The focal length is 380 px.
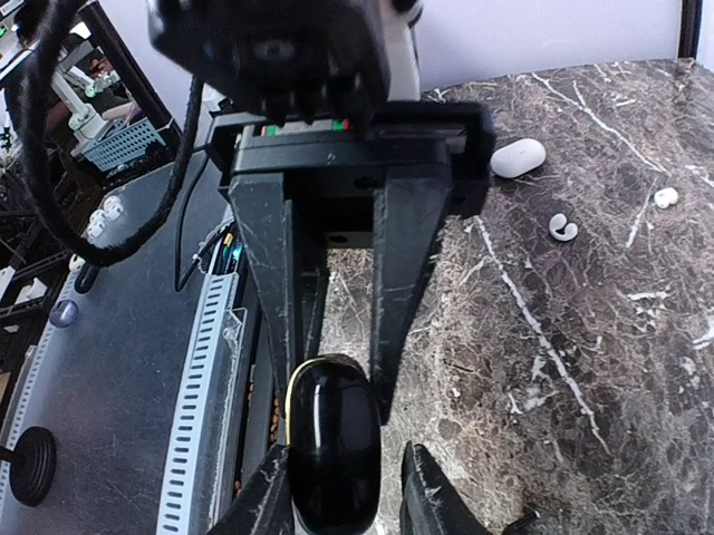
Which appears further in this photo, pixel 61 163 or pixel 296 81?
pixel 61 163

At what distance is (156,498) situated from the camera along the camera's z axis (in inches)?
11.01

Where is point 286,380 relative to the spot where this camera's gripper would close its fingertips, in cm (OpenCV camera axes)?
(-1.8, -1.9, 1.6)

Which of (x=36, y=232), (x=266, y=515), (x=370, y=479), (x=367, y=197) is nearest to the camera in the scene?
(x=266, y=515)

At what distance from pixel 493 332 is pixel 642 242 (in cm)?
17.4

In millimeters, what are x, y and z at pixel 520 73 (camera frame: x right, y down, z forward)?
(277, -311, 511)

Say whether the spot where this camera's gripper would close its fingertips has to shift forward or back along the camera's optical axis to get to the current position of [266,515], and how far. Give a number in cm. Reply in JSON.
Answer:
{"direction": "back", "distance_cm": 3.0}

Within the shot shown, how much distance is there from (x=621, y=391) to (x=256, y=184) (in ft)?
0.917

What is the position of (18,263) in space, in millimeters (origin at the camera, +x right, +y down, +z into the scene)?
(-2610, -41, 2273)

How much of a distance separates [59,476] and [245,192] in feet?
1.525

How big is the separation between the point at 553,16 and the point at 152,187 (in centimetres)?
78.2

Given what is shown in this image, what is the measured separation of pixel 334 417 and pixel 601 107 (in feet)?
1.750

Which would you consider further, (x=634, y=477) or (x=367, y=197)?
(x=634, y=477)

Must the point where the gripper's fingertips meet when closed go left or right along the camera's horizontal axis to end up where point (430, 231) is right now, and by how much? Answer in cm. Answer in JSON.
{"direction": "right", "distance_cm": 2.3}

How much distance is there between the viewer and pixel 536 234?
32.9 cm

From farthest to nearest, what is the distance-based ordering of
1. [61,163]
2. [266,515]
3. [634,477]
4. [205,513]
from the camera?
1. [61,163]
2. [205,513]
3. [634,477]
4. [266,515]

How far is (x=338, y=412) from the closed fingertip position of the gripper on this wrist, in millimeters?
15

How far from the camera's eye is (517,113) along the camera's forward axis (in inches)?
17.65

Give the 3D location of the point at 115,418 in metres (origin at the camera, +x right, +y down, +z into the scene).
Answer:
(-0.257, 0.167, 0.352)

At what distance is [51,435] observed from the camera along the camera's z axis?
362 millimetres

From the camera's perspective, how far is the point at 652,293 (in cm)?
25.2

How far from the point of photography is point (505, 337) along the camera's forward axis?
0.282 meters

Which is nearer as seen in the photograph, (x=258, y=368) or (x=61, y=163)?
(x=258, y=368)

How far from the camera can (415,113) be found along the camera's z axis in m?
0.114

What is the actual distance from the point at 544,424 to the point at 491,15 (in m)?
0.580

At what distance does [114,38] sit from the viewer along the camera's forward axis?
0.483 meters

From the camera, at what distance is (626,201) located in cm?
31.3
